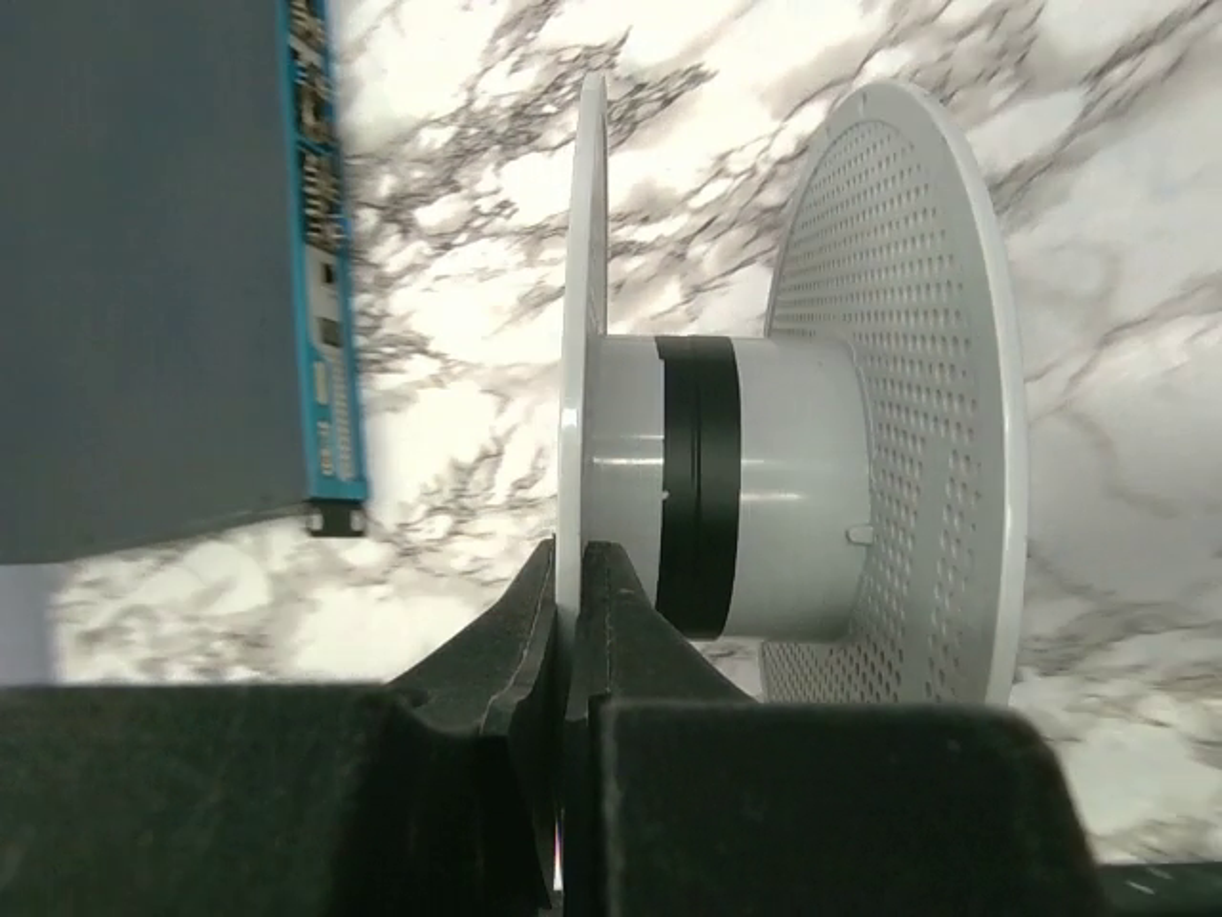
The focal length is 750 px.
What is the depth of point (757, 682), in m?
0.341
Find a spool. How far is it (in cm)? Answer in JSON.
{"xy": [808, 486], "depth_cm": 16.6}
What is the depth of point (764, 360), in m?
0.180
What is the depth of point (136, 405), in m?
0.455
